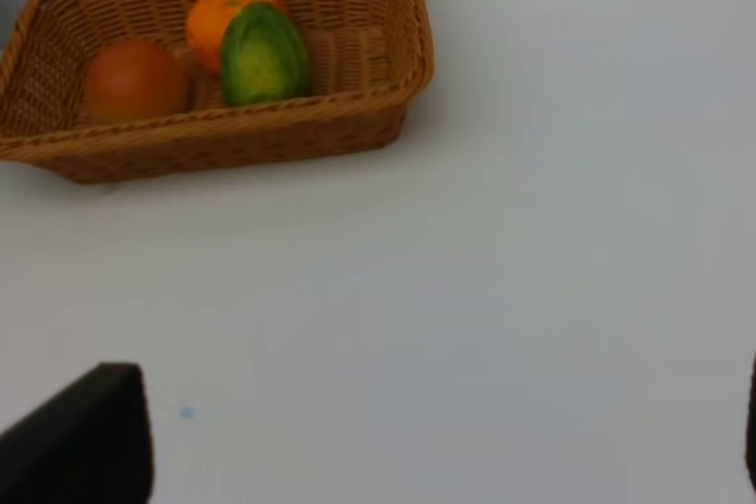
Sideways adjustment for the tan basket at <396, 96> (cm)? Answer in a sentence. The horizontal offset in the image from the tool tip to the tan basket at <396, 96> is 1.9 cm to the left.
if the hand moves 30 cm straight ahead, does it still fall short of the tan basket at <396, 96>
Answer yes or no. yes
